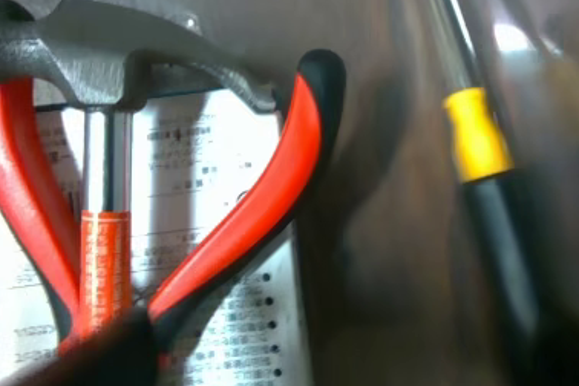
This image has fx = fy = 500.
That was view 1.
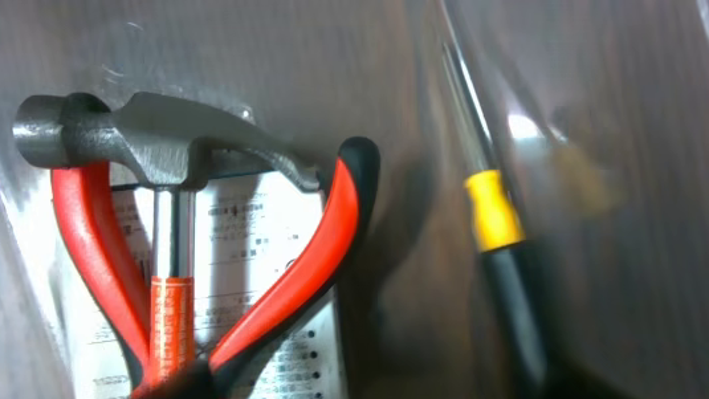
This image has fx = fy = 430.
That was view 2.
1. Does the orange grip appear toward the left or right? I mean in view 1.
left
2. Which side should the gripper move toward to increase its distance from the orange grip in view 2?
right
